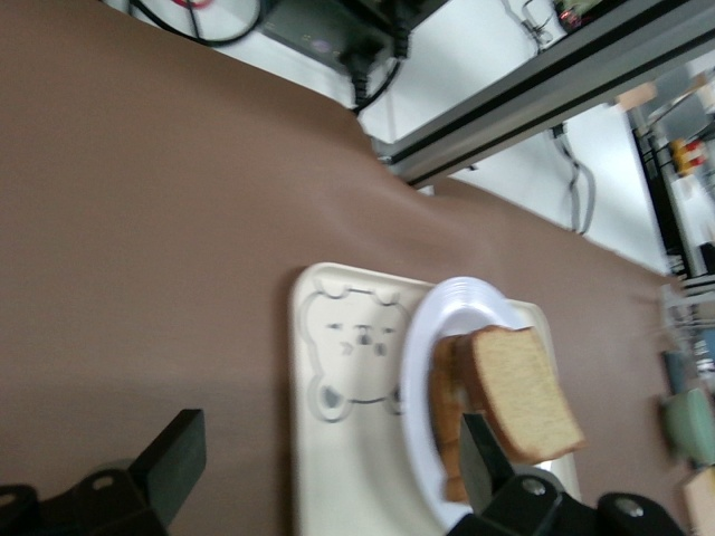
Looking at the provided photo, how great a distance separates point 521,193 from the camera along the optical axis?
64.7 centimetres

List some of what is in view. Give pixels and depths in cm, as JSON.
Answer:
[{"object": "plate", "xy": [430, 334], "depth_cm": 34.9}]

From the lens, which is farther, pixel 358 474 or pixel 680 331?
pixel 680 331

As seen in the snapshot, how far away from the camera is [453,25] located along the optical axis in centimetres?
62.7

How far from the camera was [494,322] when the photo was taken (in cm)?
42.3

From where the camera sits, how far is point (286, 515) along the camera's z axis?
10.20 inches

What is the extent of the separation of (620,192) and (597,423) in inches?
28.29

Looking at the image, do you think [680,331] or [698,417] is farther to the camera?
[680,331]

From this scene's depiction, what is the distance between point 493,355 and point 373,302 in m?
0.103

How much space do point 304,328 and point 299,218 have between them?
0.276 feet

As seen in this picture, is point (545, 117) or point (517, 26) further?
point (517, 26)

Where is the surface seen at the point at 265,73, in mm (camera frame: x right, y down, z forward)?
(-76, -158, 340)

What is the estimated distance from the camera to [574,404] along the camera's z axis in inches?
22.60

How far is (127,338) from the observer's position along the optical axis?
224 mm

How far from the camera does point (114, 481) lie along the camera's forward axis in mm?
108

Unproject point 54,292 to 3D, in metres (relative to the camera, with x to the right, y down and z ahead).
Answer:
(-0.148, 0.009, 0.207)

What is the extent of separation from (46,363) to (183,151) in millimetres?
145

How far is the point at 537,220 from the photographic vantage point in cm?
65.0
